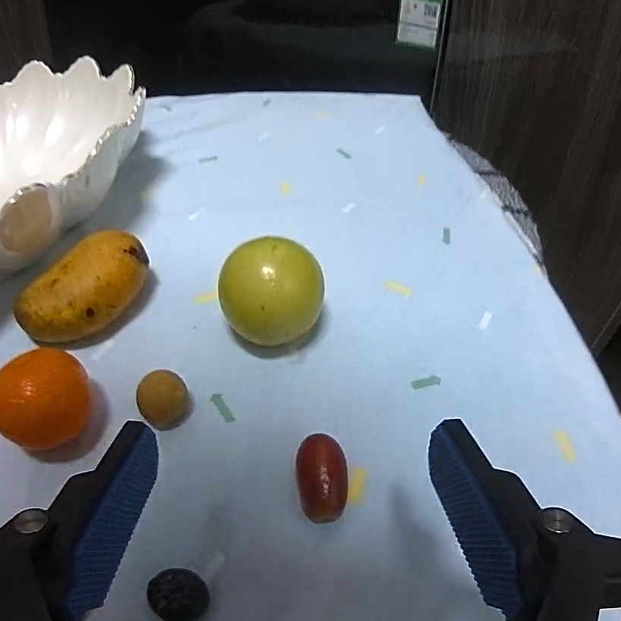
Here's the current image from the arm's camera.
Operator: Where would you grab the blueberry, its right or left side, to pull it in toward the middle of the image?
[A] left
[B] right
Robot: [B]
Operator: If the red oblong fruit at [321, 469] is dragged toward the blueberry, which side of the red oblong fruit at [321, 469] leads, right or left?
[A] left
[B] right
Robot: [A]
